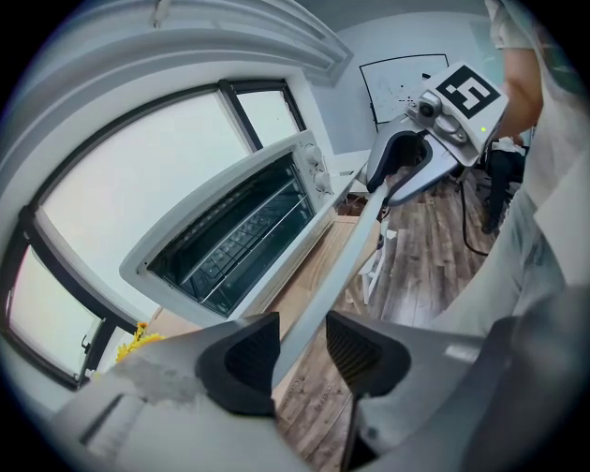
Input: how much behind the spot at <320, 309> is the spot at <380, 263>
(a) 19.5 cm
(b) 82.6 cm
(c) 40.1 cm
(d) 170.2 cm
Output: (b)
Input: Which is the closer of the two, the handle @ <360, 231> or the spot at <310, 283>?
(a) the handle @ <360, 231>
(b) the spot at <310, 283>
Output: (a)
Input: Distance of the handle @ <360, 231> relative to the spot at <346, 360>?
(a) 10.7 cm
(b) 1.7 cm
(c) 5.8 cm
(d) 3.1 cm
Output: (a)
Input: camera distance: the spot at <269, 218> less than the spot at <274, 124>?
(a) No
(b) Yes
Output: (b)
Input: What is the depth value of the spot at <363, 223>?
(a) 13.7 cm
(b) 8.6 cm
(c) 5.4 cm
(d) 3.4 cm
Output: (a)
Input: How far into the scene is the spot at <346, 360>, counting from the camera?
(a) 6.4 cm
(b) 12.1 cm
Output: (a)
